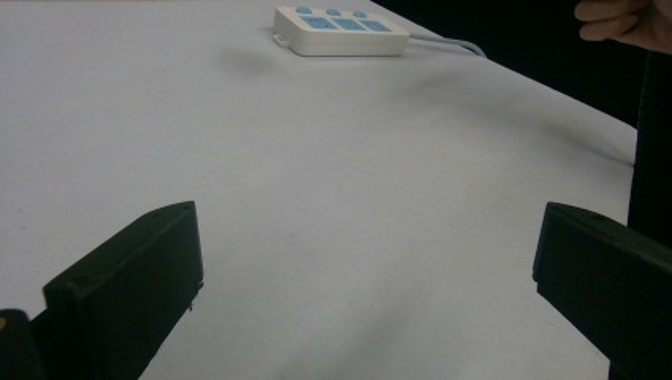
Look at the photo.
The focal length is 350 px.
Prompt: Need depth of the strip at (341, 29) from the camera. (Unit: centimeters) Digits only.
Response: 37.8

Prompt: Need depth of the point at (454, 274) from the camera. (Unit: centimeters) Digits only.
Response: 19.8

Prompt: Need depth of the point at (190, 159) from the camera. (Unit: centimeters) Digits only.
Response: 21.2

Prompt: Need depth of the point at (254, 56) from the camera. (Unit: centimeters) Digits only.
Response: 33.7

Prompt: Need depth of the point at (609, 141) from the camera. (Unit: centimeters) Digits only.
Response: 41.0

